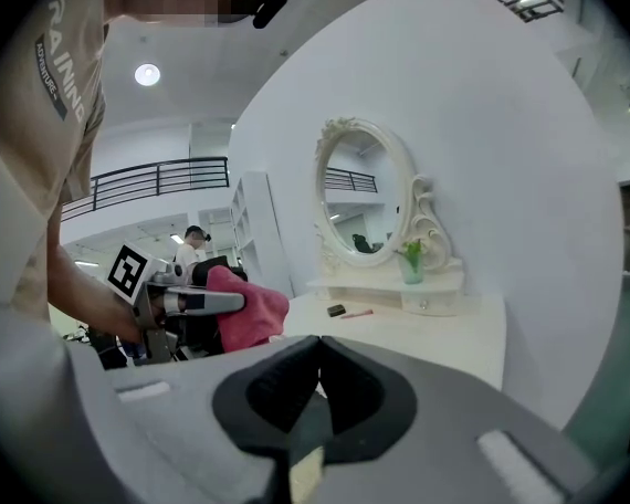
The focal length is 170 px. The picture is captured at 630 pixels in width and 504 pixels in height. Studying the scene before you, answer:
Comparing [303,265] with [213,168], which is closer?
[303,265]

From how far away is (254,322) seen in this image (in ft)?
0.71

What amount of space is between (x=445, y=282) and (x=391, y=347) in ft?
0.87

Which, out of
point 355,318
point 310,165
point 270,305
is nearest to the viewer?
point 270,305

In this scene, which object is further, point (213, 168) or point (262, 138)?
point (213, 168)

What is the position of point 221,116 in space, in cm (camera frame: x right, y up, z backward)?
(-253.5, 361.5, -342.4)

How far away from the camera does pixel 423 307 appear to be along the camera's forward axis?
17.85 inches

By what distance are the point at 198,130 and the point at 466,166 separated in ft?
18.05

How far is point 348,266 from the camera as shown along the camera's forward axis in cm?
85.3

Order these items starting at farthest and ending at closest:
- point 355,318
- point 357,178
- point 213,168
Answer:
point 213,168 > point 357,178 > point 355,318

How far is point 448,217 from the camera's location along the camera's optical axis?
45.7cm

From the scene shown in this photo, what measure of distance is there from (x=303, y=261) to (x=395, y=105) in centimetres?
114.4

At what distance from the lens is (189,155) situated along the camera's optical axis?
10.345 feet

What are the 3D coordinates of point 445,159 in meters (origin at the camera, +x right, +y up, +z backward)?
(0.426, 0.304, -0.416)

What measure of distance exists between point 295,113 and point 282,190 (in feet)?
2.08

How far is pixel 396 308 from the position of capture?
0.56 meters

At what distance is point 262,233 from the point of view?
1568 millimetres

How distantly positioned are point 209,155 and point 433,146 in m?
4.81

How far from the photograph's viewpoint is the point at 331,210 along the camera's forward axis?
3.113 feet

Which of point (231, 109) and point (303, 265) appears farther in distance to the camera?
point (231, 109)

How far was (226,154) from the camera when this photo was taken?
369.0cm

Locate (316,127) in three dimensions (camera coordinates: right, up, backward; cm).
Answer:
(0.4, 76.0, -88.2)

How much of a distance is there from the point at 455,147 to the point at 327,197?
0.68m
